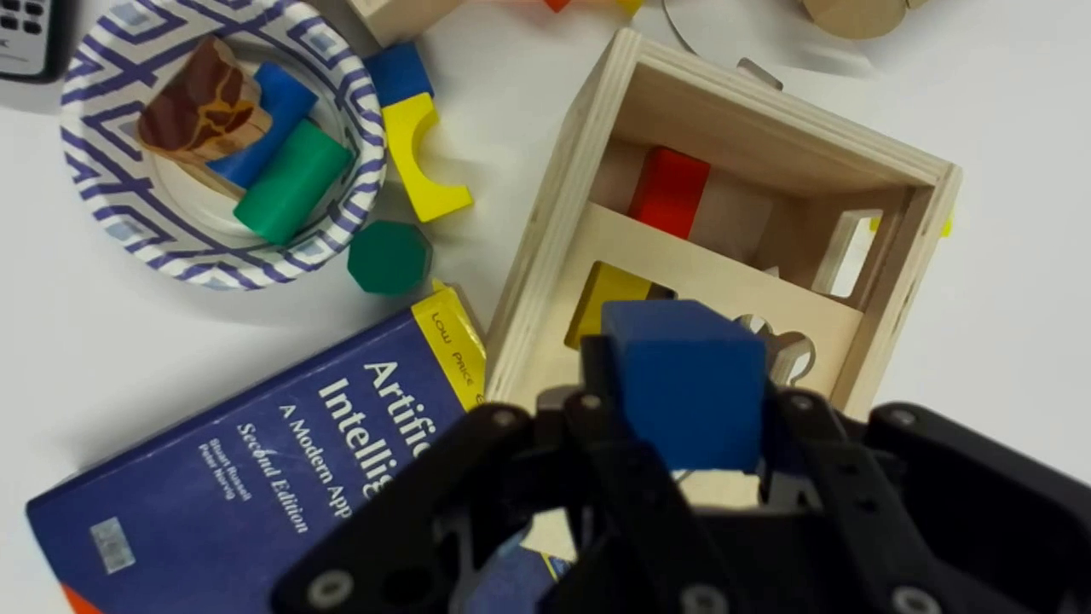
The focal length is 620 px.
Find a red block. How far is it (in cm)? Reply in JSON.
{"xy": [671, 192], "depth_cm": 31.2}
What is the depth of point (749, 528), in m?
0.094
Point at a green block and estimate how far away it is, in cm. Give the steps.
Position in the image: (391, 257)
Edges: (349, 252), (430, 265)
Size in the image = sqrt((430 - 349)**2 + (265 - 252)**2) = 82 px
True size ~ 4.0 cm
Depth = focal length * true size / size in the image = 620 * 4.0 / 82 = 30.2 cm
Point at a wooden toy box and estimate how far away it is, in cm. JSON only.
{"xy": [558, 213], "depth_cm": 21.2}
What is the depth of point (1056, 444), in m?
0.405
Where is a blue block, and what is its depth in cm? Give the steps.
Position in the image: (694, 388)
Edges: (616, 384), (764, 387)
Size in the image = sqrt((764 - 616)**2 + (387 - 384)**2) = 148 px
True size ~ 3.2 cm
Depth = focal length * true size / size in the image = 620 * 3.2 / 148 = 13.4 cm
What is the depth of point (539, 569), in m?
0.318
